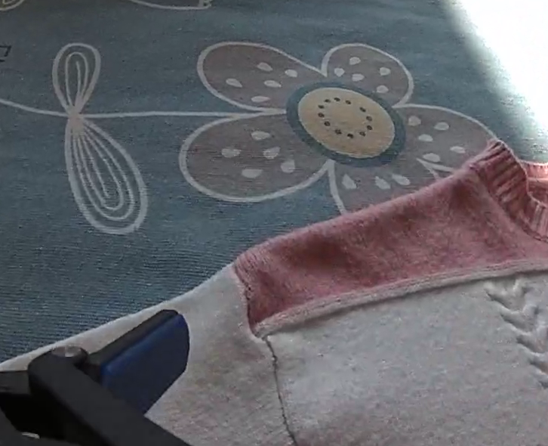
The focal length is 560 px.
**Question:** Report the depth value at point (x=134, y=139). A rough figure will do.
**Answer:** About 11 inches from the camera.

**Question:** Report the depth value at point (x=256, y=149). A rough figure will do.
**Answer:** About 11 inches from the camera.

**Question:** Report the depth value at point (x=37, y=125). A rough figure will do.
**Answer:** About 10 inches from the camera.

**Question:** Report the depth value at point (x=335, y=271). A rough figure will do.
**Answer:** About 9 inches from the camera.

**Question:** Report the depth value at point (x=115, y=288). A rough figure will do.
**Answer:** About 8 inches from the camera.

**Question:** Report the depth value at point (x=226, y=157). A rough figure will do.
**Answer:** About 11 inches from the camera.

